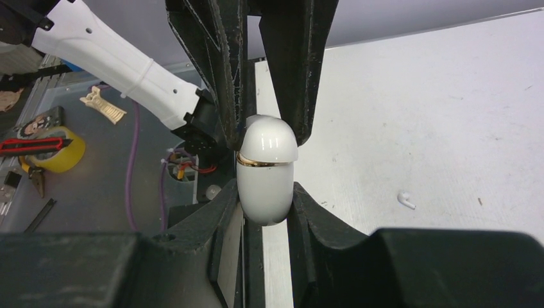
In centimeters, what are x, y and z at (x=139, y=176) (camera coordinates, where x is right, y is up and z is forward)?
(-26.5, -4.7, 56.4)

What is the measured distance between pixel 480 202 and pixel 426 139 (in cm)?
13.0

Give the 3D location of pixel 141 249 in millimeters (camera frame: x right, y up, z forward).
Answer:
(-17, -13, 36)

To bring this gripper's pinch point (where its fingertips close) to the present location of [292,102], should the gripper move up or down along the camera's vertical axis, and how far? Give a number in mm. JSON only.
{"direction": "up", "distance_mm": 40}

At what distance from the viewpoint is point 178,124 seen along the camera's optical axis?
416mm

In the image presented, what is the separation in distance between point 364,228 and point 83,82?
788 millimetres

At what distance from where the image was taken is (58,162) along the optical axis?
585 millimetres

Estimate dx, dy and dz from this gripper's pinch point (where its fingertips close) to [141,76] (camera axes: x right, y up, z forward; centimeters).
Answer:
(-16.7, 12.1, 21.8)

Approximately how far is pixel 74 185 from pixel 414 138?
2.248 feet

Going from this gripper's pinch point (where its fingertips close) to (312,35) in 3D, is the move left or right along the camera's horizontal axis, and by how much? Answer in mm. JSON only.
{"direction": "right", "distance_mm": 19}

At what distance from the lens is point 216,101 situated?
0.12 metres

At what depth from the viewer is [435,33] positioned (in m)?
0.61

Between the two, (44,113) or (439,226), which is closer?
(439,226)

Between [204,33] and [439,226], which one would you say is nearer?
[204,33]

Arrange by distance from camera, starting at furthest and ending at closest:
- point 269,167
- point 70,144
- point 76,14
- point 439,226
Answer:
point 70,144
point 439,226
point 76,14
point 269,167

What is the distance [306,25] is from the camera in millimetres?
105

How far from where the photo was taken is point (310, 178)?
0.50 metres

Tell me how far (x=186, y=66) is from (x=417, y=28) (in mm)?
577

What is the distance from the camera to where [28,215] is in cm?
56.7

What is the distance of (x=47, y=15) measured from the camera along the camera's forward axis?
0.981ft

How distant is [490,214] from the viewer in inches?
16.38

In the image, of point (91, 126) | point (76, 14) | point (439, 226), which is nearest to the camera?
point (76, 14)

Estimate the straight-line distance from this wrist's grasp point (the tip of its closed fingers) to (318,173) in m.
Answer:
0.36

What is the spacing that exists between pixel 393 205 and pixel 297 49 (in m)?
0.41

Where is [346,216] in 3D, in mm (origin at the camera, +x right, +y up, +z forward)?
(125, -103, 454)

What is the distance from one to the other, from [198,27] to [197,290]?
116 mm

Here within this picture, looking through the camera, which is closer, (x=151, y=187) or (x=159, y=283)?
(x=159, y=283)
